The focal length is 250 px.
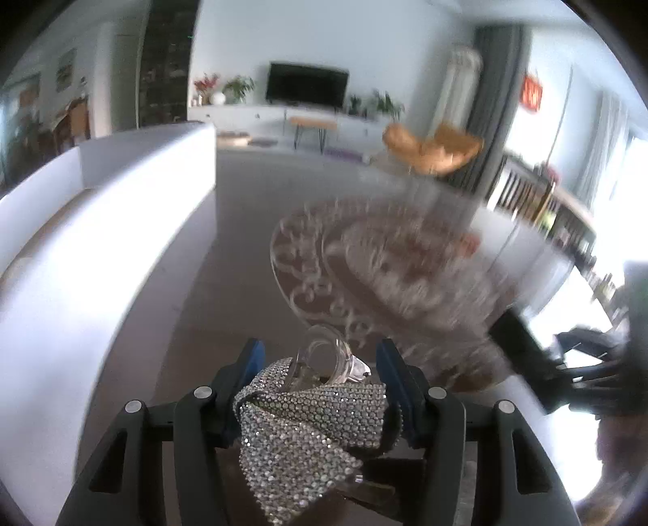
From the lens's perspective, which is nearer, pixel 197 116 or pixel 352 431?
pixel 352 431

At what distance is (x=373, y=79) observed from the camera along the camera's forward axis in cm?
211.0

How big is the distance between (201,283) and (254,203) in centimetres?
17.9

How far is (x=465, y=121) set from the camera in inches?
80.72

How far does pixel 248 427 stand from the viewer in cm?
6.7

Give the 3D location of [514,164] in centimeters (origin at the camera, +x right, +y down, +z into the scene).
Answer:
(190.6, -110.6, 168.1)

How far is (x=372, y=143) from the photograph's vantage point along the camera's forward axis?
8.180 feet

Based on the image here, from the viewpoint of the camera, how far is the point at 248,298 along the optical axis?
0.749 ft

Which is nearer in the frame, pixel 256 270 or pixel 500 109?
pixel 256 270

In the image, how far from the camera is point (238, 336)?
0.197 m

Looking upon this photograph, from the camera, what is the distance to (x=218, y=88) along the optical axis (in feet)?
6.900

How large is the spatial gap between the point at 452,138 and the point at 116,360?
265.6 centimetres

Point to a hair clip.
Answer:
(312,429)

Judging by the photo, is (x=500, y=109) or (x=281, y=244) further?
(x=500, y=109)

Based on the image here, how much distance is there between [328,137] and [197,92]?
5.604ft

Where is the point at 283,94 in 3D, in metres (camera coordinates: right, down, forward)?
(-0.401, -2.048, 2.235)

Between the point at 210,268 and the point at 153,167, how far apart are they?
0.131m

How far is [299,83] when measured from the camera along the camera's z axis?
2.149 metres
